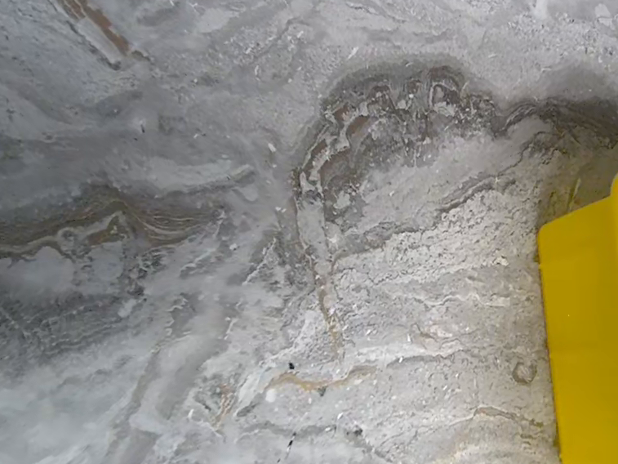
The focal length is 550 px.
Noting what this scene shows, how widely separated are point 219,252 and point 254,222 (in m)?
0.02

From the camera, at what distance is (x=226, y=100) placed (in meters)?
0.25

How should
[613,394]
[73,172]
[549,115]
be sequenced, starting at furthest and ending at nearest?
[549,115] → [73,172] → [613,394]

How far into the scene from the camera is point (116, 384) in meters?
0.22

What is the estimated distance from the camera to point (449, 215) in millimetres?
263

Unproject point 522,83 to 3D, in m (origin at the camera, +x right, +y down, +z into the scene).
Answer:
(0.116, -0.075, 0.286)

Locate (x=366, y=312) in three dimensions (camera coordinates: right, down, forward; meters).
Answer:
(0.027, 0.034, 0.245)

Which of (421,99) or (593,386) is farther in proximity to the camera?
(421,99)

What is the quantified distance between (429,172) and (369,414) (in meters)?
0.11

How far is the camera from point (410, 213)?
0.26 m

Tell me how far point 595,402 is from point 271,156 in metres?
0.17

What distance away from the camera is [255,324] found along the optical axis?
23.5cm

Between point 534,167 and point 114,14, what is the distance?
0.659 feet

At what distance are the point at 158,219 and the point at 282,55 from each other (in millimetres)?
87

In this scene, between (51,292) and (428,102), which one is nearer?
(51,292)

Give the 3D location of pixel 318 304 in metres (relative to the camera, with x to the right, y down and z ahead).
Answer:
(0.006, 0.029, 0.242)

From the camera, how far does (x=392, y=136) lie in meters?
0.27

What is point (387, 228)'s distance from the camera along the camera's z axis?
25.5 centimetres

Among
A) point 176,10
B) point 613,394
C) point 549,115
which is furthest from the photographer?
point 549,115

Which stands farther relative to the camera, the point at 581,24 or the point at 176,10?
the point at 581,24

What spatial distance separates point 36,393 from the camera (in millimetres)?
218

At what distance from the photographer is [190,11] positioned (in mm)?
258

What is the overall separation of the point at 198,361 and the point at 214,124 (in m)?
0.09
